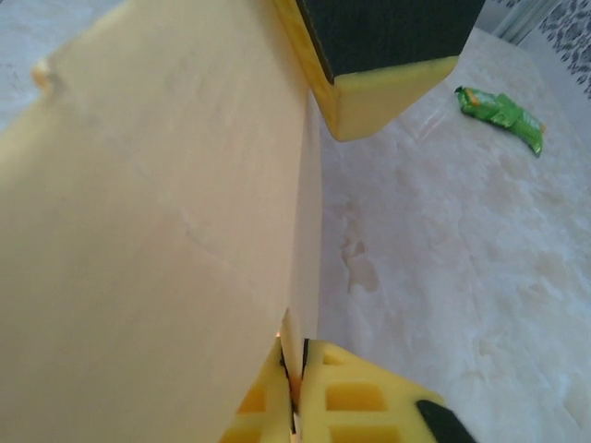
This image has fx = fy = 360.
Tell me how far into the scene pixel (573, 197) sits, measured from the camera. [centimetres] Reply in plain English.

The image puts pixel (573, 197) at a depth of 43.9 cm.

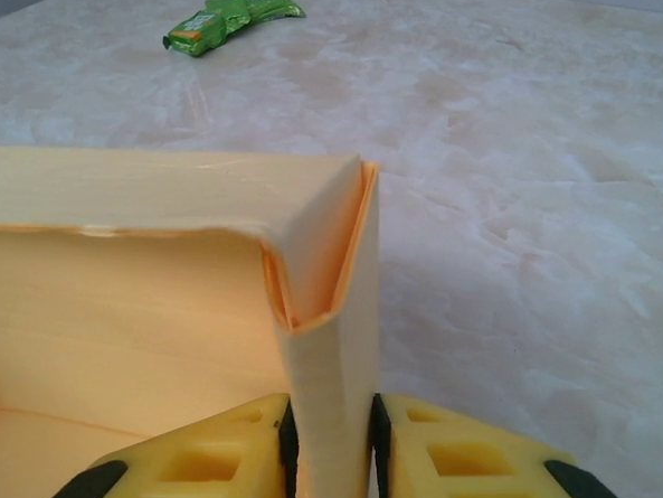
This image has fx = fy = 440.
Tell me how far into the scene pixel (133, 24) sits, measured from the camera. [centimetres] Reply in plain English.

The image puts pixel (133, 24) at a depth of 44.1 cm.

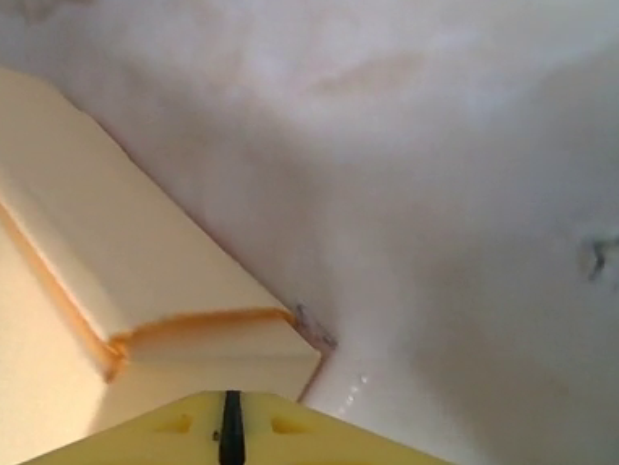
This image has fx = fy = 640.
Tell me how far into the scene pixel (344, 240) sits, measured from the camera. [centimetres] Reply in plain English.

The image puts pixel (344, 240) at a depth of 11.6 cm.

